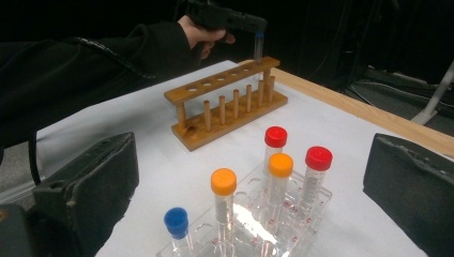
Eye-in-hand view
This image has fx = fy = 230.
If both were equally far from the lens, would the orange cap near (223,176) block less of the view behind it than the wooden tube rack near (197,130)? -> Yes
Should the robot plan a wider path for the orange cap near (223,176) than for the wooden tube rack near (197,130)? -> No
